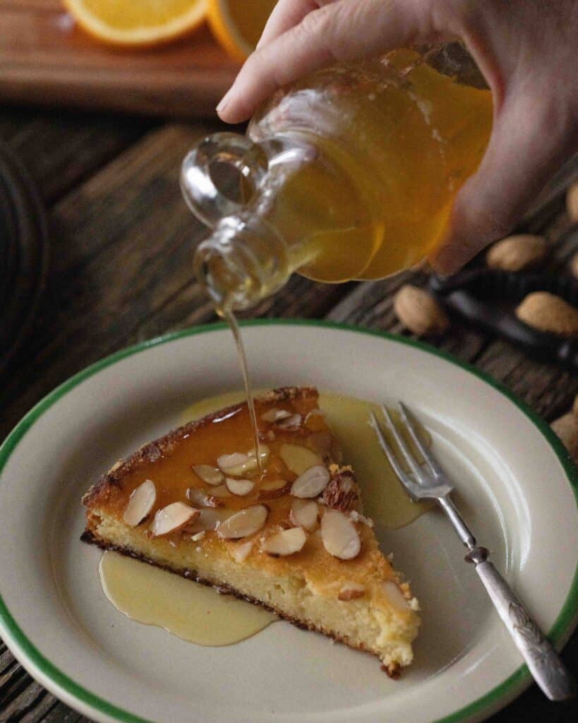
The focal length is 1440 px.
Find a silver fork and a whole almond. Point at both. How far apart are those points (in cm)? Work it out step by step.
Silver fork: pixel (478, 556), depth ~ 51.3 cm
Whole almond: pixel (517, 252), depth ~ 68.2 cm
Difference in the image plane ~ 12.7 cm
Depth difference = 68.2 - 51.3 = 16.9 cm
Distance = sqrt(difference in the image plane**2 + depth difference**2) = sqrt(12.7**2 + 16.9**2) = 21.1 cm
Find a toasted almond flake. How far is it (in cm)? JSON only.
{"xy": [243, 522], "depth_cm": 52.6}
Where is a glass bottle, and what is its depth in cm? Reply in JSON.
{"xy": [339, 174], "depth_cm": 47.2}
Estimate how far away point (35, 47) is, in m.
0.816
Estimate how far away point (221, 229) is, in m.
0.458
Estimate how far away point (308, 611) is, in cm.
51.3
